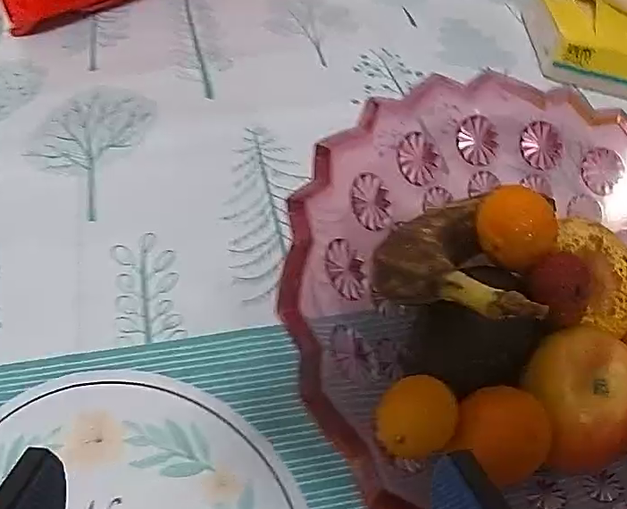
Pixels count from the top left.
From the viewpoint of this photo, point (527,238) is 23.7cm away.
In this image, the depth of point (408,333) is roughly 26.3cm.
The estimated depth of point (207,122) from the camera is 36.1cm.
A string stretched from point (126,45) to point (207,122) would measure 12.5cm.
distance from point (527,238) to point (360,136) is roughly 9.5cm
Weighing point (428,337) against point (126,45) for camera distance, the nearer is point (428,337).
